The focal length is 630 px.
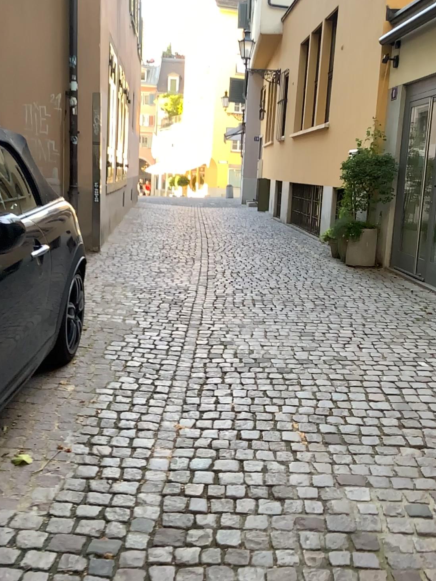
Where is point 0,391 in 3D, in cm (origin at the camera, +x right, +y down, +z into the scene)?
(-87, 41, 259)

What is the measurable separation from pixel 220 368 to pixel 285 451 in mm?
1206

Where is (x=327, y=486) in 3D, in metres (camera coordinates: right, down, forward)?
(0.44, 0.79, 2.59)

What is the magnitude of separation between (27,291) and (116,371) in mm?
1296

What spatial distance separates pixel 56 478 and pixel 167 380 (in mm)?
1283

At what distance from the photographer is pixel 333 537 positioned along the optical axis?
225 cm

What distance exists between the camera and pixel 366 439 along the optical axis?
3.03 metres

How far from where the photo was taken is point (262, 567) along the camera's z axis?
2080 mm

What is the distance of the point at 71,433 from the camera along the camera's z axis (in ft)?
9.86

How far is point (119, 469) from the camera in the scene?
2704mm

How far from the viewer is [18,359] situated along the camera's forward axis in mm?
2746

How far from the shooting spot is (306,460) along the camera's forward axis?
2.81m

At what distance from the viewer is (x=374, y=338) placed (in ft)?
15.5

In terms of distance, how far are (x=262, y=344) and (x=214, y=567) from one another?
2559 mm

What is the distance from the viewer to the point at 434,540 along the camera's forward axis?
223cm

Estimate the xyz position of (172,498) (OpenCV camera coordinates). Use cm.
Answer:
(-17, 80, 249)
